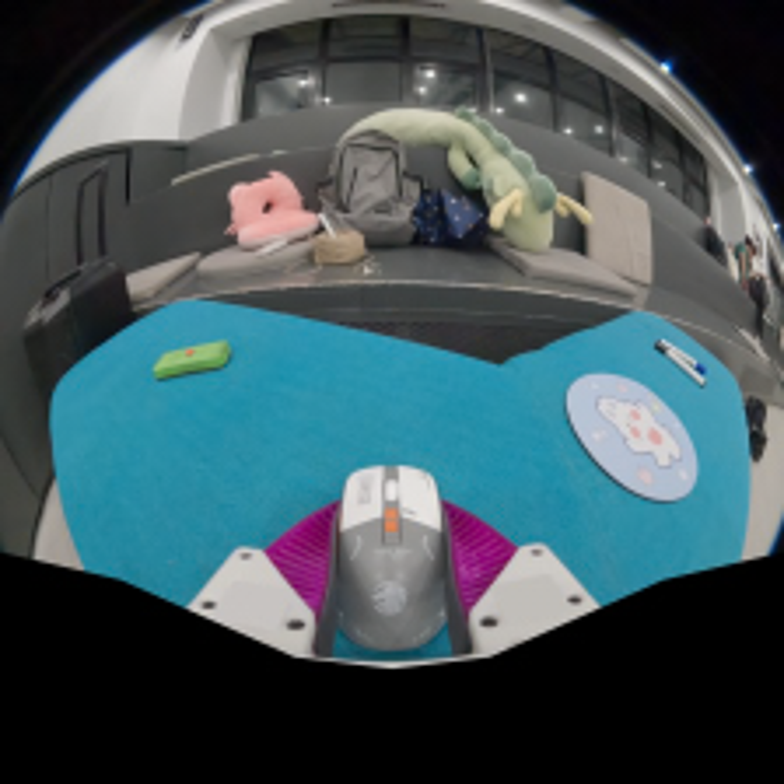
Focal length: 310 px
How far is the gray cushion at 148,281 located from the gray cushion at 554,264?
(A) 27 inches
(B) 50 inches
(B)
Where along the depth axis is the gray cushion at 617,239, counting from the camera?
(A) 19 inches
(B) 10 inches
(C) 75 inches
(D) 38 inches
(D)
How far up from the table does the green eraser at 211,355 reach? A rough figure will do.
1 inch
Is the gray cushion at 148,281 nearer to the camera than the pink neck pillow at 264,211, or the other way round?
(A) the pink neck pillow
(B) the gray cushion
(B)
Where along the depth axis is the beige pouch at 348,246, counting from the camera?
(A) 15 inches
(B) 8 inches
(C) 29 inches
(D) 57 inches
(C)
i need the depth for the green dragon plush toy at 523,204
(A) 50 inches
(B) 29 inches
(B)
